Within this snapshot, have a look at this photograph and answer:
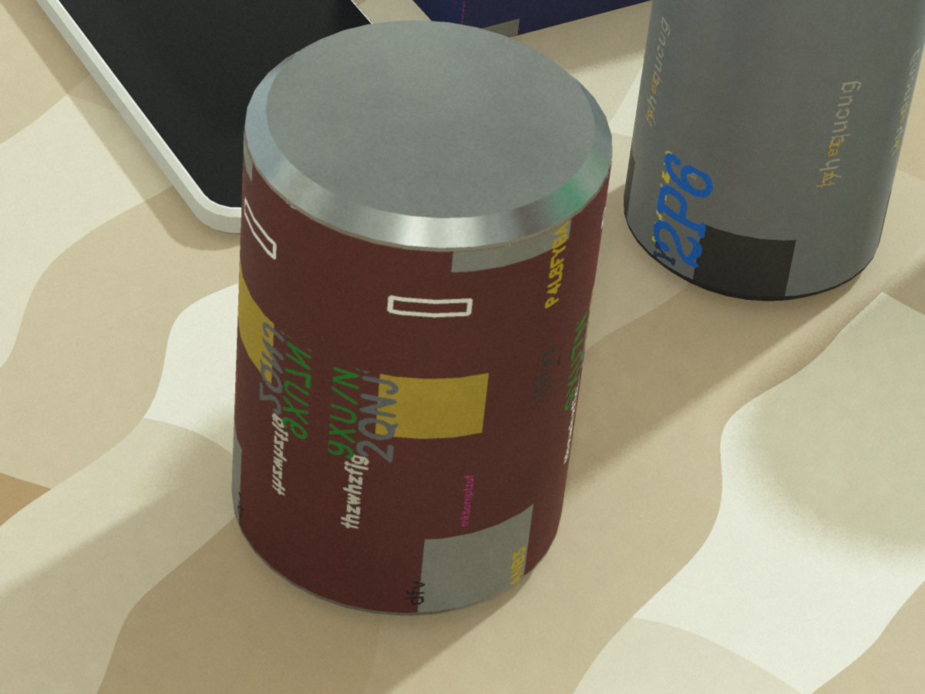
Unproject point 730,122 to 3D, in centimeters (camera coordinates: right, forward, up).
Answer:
(6.3, 66.3, 5.3)

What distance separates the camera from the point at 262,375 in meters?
0.58

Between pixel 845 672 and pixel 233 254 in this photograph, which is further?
pixel 233 254

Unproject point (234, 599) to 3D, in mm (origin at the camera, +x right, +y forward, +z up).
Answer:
(-49, 610, -55)

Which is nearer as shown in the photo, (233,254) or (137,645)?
(137,645)

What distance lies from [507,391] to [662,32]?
0.448 ft

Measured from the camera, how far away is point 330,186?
54.3 cm

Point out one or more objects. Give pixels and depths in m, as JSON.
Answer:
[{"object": "can", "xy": [413, 312], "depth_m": 0.548}]

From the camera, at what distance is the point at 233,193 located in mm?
703

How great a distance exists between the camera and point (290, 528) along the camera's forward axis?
599 mm

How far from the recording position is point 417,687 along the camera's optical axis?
23.42 inches

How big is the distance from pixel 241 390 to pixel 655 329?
0.434 ft

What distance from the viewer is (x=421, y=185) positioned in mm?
545

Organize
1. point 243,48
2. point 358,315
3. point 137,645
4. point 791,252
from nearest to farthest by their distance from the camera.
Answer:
point 358,315 → point 137,645 → point 791,252 → point 243,48

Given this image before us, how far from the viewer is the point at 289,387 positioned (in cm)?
57.4

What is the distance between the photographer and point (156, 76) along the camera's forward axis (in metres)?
0.74

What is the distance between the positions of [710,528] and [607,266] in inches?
3.68

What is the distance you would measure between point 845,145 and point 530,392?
133 mm
